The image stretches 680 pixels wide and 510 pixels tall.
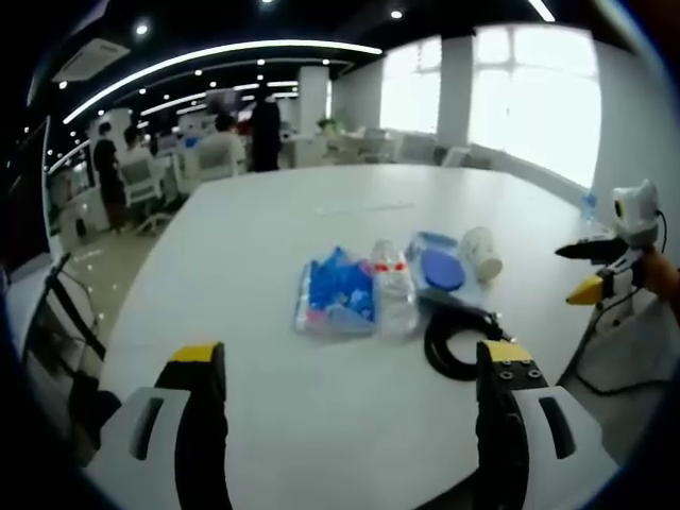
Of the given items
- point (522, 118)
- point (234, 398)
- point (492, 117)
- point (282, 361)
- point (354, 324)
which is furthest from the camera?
point (492, 117)

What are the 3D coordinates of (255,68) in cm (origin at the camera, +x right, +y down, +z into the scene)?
(-229.3, -443.9, 384.2)

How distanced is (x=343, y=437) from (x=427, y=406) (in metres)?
0.09

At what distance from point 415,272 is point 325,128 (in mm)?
3293

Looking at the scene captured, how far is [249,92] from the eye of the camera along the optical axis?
4.46 meters

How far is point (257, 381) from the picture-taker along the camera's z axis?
19.7 cm

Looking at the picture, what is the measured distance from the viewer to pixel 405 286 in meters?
0.29

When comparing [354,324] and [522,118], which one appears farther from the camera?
[522,118]

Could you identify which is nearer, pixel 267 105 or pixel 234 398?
pixel 234 398

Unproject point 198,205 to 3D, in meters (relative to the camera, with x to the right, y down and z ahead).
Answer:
(-0.513, -0.150, 0.634)

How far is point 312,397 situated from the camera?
0.620 ft

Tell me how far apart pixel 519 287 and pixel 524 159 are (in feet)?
7.71

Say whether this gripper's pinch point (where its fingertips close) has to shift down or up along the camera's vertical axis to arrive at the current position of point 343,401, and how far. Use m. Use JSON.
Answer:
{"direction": "down", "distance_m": 0.100}

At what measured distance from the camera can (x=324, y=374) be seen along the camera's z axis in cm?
21.4

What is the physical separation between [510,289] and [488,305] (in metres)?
0.08

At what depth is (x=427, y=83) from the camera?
2.68 metres

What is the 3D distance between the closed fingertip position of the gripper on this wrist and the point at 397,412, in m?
0.13

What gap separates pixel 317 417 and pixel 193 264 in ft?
1.17

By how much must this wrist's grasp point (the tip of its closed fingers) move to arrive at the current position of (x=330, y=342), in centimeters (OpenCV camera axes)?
(-1.9, 6.0, 12.8)

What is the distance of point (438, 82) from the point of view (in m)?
2.49

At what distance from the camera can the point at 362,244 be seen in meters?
0.44

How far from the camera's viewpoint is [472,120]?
222.5 centimetres

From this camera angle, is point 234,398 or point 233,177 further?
point 233,177

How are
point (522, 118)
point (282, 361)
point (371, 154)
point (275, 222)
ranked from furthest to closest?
1. point (371, 154)
2. point (522, 118)
3. point (275, 222)
4. point (282, 361)

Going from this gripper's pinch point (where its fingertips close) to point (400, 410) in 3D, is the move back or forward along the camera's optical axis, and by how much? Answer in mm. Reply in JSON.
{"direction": "forward", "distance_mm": 53}

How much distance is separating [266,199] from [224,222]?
178mm

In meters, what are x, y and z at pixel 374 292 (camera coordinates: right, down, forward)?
(0.034, 0.058, 0.300)
